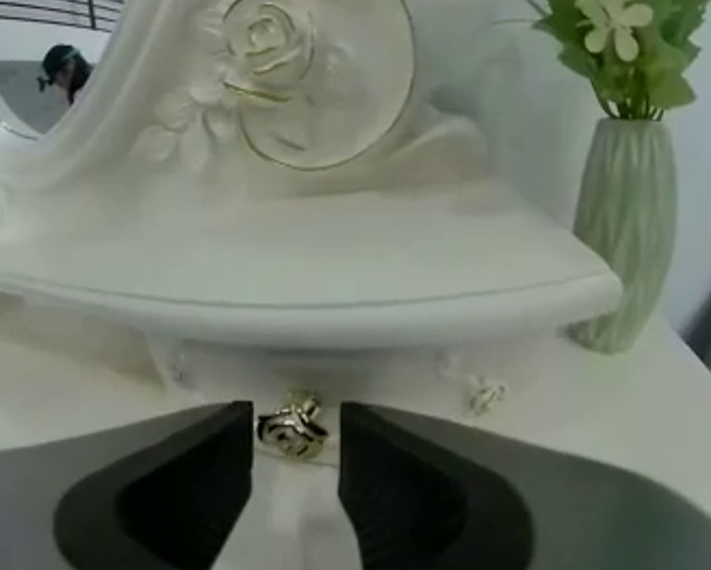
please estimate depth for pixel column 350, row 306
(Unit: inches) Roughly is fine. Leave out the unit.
3
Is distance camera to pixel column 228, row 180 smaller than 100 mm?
no
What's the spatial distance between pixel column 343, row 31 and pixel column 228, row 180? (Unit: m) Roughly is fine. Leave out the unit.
0.12
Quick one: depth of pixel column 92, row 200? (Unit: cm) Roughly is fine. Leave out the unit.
23
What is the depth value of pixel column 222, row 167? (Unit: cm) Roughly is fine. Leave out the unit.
20
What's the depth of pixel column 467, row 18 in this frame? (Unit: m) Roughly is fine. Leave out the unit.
0.14
